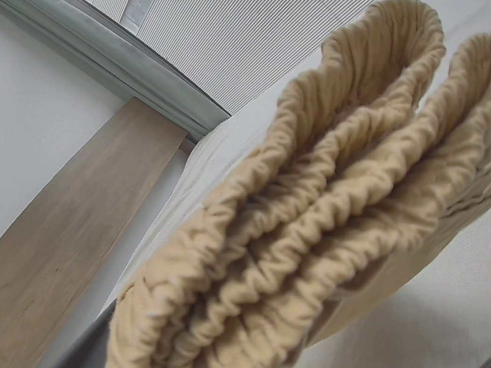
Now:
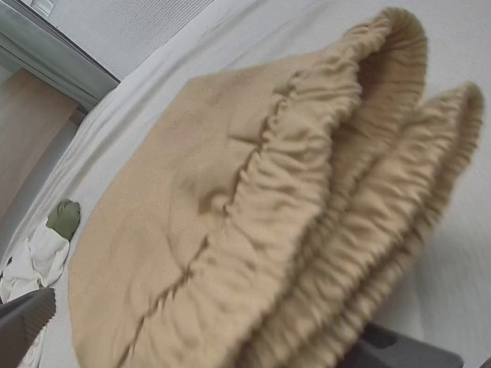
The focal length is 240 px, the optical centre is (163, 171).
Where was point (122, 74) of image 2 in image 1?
[228, 107]
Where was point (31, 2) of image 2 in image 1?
[142, 35]
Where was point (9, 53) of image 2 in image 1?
[123, 83]
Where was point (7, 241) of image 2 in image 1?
[123, 262]
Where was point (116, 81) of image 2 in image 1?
[224, 114]
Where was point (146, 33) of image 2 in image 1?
[259, 68]
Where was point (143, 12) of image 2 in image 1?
[256, 48]
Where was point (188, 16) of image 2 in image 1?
[301, 52]
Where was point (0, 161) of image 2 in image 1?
[118, 185]
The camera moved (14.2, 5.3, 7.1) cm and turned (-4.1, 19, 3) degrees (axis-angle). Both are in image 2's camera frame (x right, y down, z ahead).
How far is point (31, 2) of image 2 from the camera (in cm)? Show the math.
In image 1: (142, 35)
Lens distortion: too large to triangulate
Estimated depth: about 96.1 cm
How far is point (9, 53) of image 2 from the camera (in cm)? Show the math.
In image 1: (123, 83)
Lens distortion: too large to triangulate
Estimated depth: about 103.4 cm
